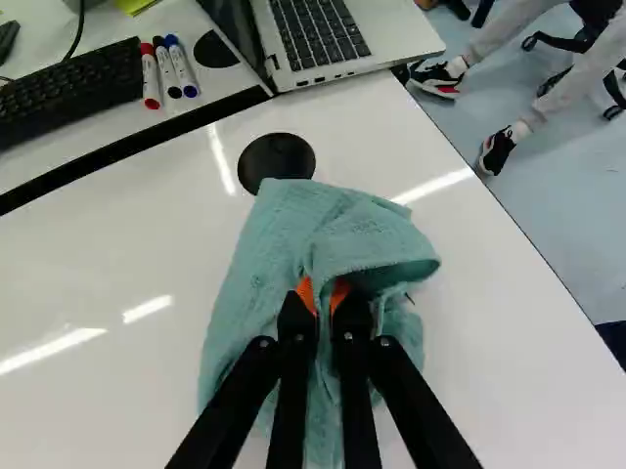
Depth reading at the surface at <447, 28>? Approx. 58.6 in
Depth reading at the surface at <543, 298>? Approx. 8.3 in
What depth would a depth sensor at the camera report for the surface at <321, 297>? Approx. 5.5 in
How far is it from the surface at <543, 298> over to the surface at <147, 230>? Approx. 15.7 in
Say the depth of the surface at <541, 59>. Approx. 55.0 in
What's the depth to the surface at <147, 230>? Approx. 9.8 in
Say how far the surface at <321, 297> is from the surface at <254, 181>. Approx. 7.0 in
